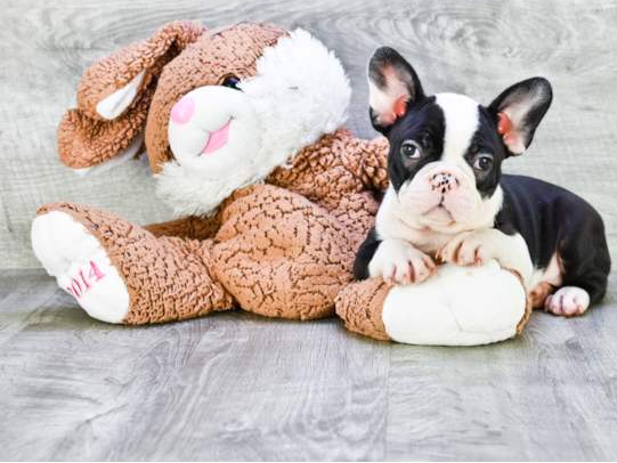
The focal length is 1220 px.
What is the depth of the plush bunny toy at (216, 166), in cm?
102.2
